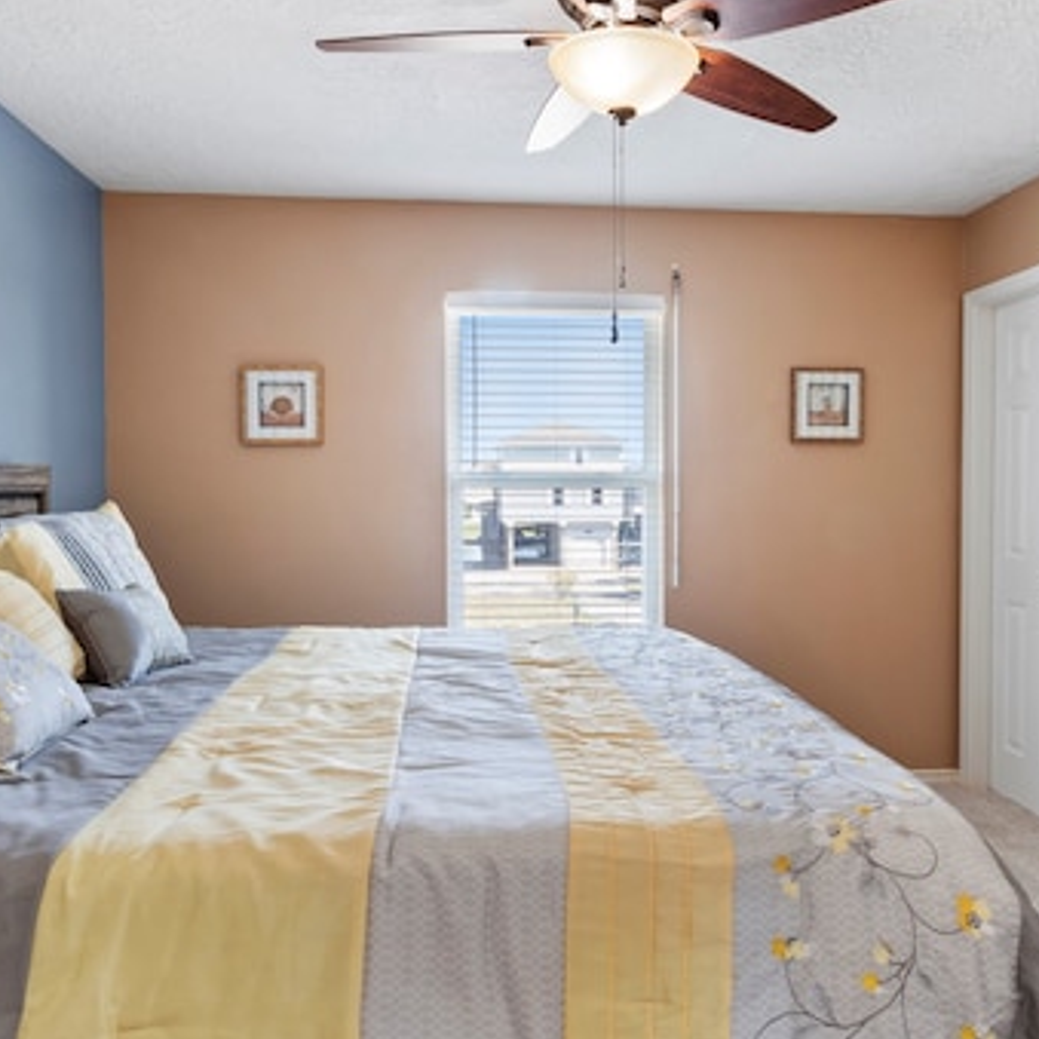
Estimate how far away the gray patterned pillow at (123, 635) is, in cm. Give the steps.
Edge pixels: (84, 588), (121, 686)
Actual span: about 24.0 cm
Span in the image = sqrt((121 - 84)^2 + (686 - 588)^2) = 105 px
Focal length: about 950 px
Depth = focal length * actual span / span in the image = 950 * 24.0 / 105 = 217.1 cm
